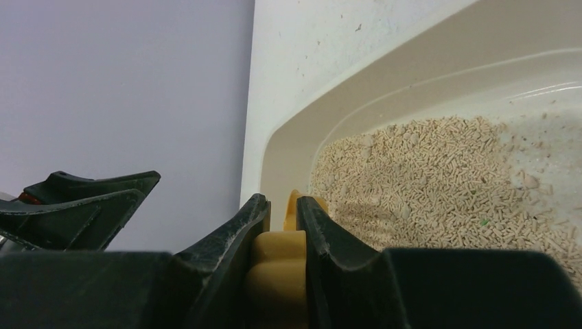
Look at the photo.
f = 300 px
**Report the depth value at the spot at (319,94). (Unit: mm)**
249 mm

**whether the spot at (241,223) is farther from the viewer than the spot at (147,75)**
no

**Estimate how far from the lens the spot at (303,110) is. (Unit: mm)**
277 mm

